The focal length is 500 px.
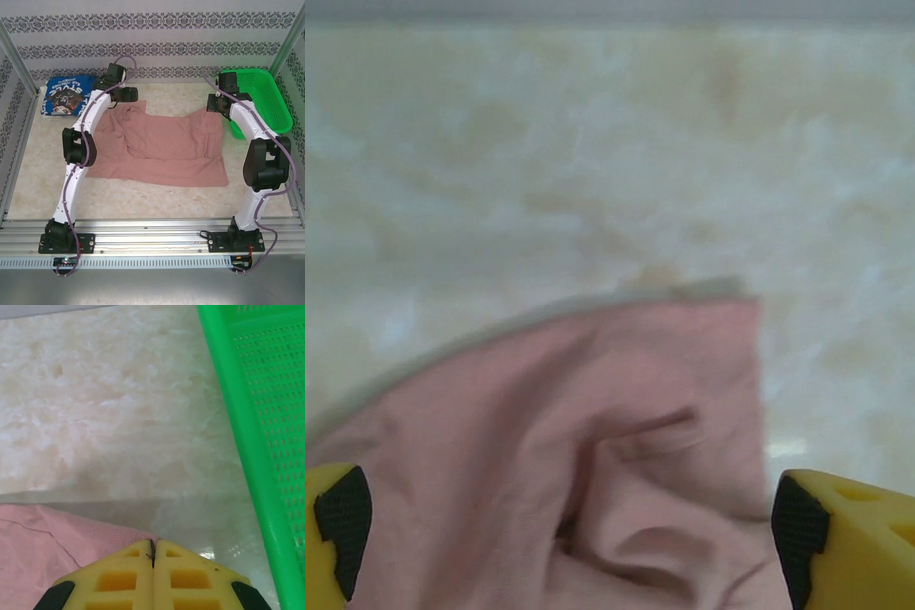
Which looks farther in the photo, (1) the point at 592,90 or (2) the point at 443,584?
(1) the point at 592,90

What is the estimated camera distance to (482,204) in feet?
0.604

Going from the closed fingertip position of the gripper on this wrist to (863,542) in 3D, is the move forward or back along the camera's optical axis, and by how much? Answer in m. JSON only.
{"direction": "back", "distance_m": 0.023}

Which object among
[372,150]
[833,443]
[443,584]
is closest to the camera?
[443,584]

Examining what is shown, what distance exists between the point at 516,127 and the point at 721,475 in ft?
0.499

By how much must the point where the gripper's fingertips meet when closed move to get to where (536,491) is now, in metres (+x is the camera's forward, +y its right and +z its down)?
(0.064, -0.016, 0.024)

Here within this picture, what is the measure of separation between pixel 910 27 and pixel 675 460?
0.231 meters

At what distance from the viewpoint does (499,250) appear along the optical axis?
0.183 m

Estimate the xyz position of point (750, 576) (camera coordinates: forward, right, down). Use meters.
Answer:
(0.164, 0.045, 0.088)

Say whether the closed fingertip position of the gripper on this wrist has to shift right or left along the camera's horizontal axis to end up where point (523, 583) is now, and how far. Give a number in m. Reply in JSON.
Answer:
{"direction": "left", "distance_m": 0.019}

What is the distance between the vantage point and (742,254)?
206mm

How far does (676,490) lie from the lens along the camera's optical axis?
17.8cm

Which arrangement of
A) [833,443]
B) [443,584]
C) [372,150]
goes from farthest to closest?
[833,443]
[372,150]
[443,584]

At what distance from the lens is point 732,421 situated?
192 millimetres

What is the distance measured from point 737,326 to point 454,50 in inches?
6.14

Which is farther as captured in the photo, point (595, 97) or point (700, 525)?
point (595, 97)

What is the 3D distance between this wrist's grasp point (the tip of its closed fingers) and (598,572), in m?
0.073

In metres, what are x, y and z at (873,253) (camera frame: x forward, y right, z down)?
(0.221, 0.112, -0.022)

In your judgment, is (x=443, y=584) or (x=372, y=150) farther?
(x=372, y=150)

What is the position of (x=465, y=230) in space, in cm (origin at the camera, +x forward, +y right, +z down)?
(18.1, -5.3, -2.7)

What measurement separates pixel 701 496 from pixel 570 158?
135 millimetres

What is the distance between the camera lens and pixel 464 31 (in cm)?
19.5

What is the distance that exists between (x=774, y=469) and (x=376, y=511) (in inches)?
5.63

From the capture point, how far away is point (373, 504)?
0.515 ft

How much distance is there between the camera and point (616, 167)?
20.0cm

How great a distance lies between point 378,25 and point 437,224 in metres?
0.085

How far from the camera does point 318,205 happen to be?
170 millimetres
